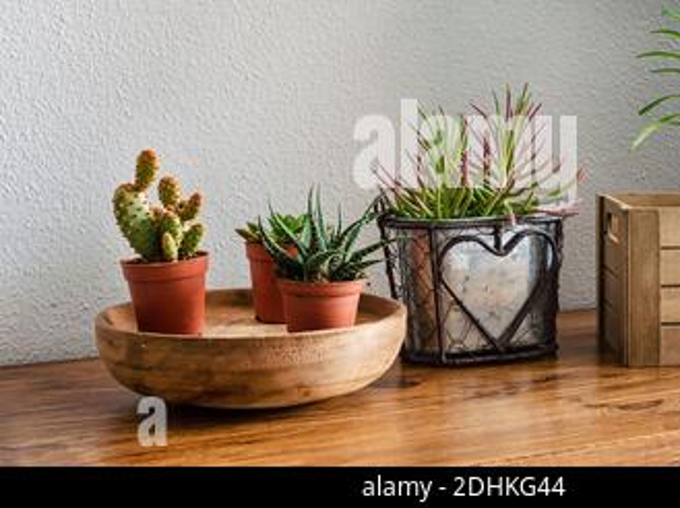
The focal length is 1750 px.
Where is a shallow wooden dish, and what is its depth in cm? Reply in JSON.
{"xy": [249, 356], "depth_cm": 110.1}
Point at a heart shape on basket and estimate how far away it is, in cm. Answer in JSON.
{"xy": [495, 283], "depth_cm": 127.1}
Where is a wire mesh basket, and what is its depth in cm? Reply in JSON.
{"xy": [476, 288], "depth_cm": 126.6}
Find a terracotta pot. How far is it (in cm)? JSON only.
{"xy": [319, 304], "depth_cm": 115.8}
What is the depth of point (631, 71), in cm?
153.4
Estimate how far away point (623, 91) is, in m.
1.530
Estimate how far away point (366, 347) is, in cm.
114.6
